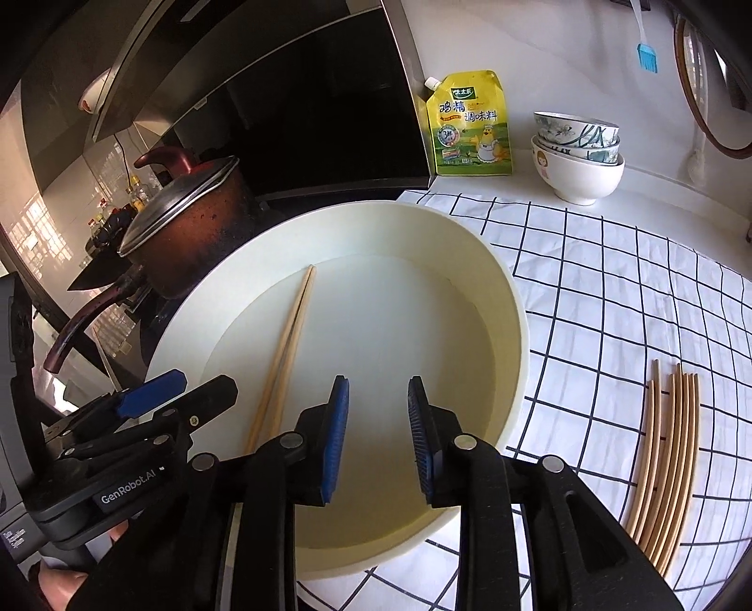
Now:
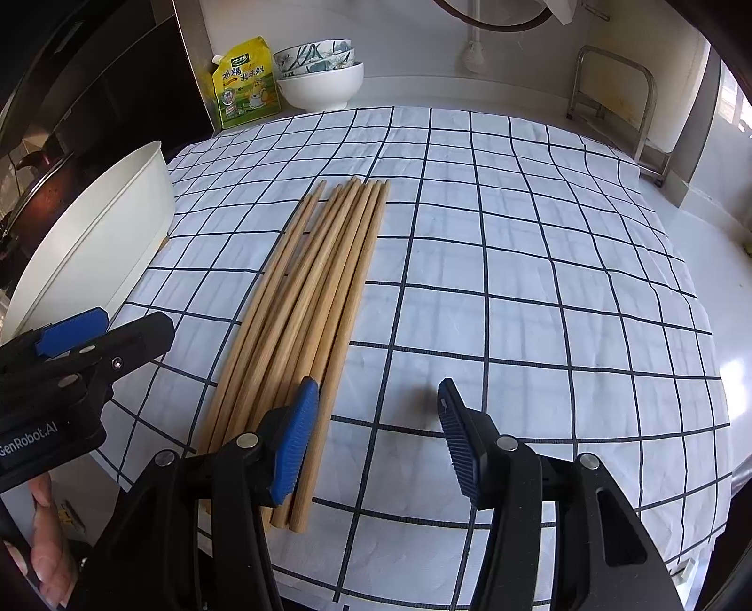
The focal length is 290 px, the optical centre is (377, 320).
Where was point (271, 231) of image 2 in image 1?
[630, 428]
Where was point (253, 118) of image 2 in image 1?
[480, 174]
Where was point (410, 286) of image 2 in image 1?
[705, 497]
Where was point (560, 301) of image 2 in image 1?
out of view
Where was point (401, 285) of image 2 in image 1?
[702, 498]
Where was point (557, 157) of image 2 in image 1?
out of view
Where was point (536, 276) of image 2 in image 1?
out of view
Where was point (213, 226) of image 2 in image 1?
[556, 394]
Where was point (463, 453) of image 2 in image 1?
on the gripper
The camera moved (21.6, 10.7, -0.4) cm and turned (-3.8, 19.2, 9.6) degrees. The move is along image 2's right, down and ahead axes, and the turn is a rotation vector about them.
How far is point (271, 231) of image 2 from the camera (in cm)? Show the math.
Same point in image 1: (630, 428)
Lens distortion: too large to triangulate
Depth by eye ≈ 20.0 cm
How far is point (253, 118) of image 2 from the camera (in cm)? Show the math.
Same point in image 1: (480, 174)
Lens distortion: too large to triangulate
Depth by eye ≈ 40.7 cm
